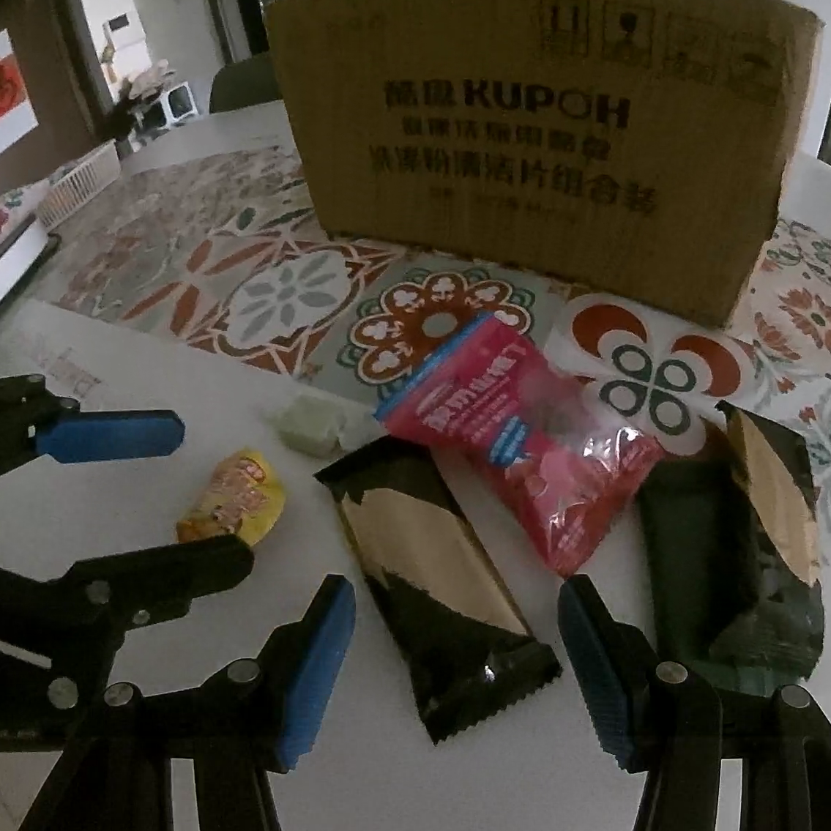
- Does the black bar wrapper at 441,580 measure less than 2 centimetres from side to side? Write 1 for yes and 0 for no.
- 0
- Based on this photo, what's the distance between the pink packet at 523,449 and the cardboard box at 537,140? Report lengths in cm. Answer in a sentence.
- The straight-line distance between the pink packet at 523,449 and the cardboard box at 537,140 is 12.1 centimetres.
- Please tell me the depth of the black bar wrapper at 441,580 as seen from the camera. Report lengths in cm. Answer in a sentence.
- The camera is separated from the black bar wrapper at 441,580 by 12.0 centimetres.
